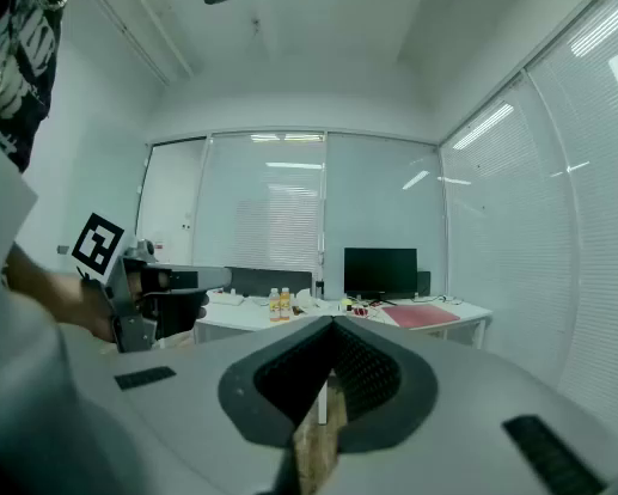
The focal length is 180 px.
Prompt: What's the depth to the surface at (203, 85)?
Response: About 1.73 m.

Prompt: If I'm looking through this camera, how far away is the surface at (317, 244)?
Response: About 1.59 m.

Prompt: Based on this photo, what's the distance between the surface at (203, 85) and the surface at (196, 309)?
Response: About 2.98 m.

